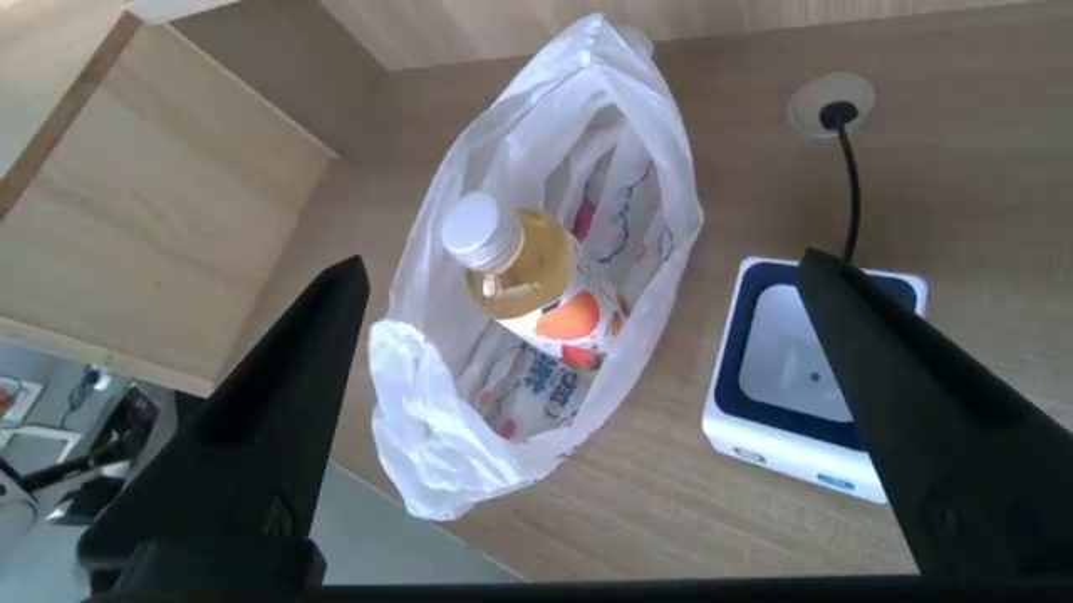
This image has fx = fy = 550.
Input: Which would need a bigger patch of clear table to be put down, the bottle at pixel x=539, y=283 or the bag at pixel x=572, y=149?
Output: The bag.
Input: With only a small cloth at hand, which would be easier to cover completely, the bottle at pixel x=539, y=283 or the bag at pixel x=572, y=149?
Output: The bottle.
